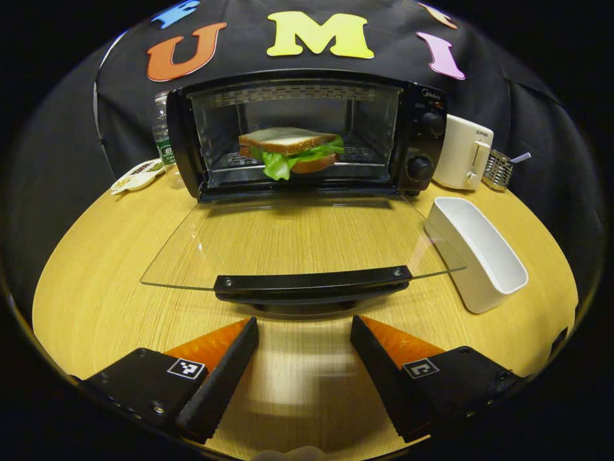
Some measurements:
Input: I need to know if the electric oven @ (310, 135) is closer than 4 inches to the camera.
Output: no
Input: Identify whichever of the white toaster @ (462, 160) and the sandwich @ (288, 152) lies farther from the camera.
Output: white toaster
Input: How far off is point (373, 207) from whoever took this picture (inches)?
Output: 9.8
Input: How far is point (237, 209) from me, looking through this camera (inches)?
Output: 10.0
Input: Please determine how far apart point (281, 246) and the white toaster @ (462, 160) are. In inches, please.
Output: 12.8
